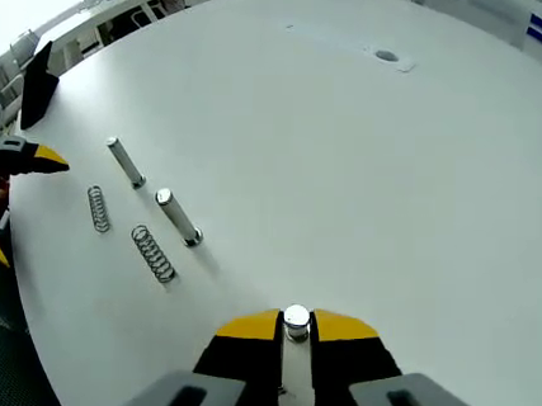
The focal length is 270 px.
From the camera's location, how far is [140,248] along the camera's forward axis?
0.20 metres

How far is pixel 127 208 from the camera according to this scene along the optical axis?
0.749 feet

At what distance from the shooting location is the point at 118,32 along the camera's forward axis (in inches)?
71.81

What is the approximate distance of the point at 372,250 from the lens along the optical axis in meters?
0.18

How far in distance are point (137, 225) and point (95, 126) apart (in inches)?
8.45

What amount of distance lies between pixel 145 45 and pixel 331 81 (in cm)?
46.5

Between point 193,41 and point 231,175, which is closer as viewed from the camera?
point 231,175

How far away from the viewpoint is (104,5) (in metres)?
1.59

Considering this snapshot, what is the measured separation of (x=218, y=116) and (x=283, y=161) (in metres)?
0.11

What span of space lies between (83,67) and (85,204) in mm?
522

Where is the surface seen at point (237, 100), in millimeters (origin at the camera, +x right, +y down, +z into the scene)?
(-42, -123, 305)

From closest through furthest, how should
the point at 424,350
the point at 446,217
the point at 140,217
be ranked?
the point at 424,350, the point at 446,217, the point at 140,217

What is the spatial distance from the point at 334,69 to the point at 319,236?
0.26m

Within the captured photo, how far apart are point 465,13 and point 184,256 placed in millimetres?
1018

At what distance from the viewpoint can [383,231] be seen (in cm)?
19.3

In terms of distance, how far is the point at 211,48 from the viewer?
414 mm

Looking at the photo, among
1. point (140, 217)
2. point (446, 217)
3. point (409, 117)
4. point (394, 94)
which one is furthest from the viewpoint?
point (394, 94)

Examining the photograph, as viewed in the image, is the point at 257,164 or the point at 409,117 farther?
the point at 409,117

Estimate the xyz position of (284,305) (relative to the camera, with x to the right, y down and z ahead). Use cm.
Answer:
(0.8, 6.9, 17.1)

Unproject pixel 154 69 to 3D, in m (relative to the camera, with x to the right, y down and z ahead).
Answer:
(-0.212, -0.229, 0.396)

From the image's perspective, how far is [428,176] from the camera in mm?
217

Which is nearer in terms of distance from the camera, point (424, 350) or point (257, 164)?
point (424, 350)

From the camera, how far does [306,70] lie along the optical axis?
0.34 meters
